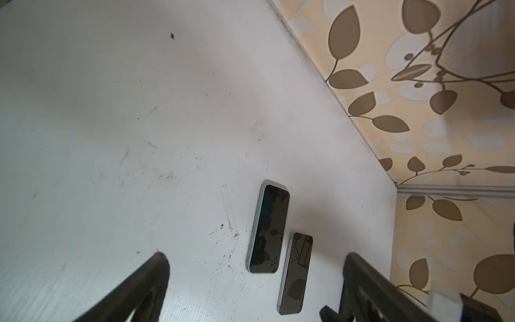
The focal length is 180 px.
Operator: With 0.09 m more along my pointing direction, would I still be short of the phone at [263, 255]? Write 1 for yes and 0 for no.
Robot: 1
Operator: So is the phone at [263, 255] left of the fingers, or right of them? Tell me briefly.
Robot: Right for the phone at [263, 255].
